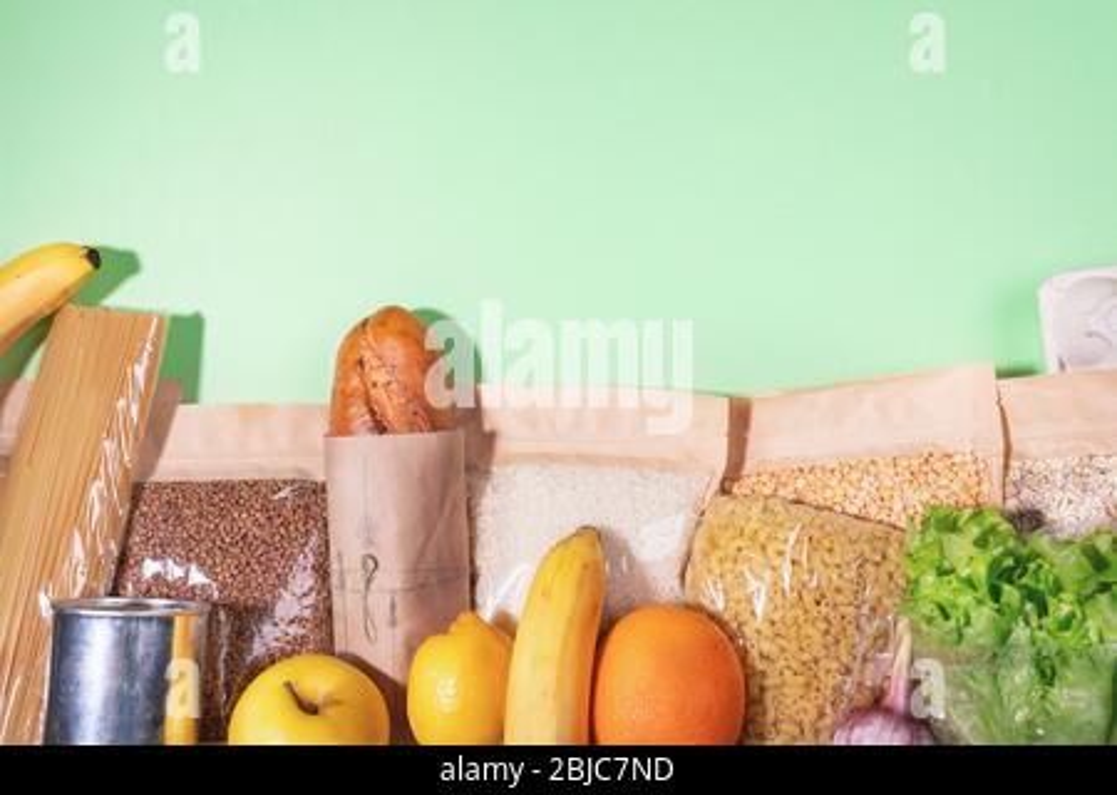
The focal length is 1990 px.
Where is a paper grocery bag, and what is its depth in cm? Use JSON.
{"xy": [395, 550], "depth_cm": 101.8}
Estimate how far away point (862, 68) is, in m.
1.122
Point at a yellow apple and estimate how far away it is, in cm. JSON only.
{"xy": [311, 706], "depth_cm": 96.0}
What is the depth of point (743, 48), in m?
1.123
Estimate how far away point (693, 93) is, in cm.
112.2
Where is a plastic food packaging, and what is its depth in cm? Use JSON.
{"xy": [237, 540], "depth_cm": 105.2}
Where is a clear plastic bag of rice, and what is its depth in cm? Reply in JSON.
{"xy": [589, 488], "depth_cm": 107.3}
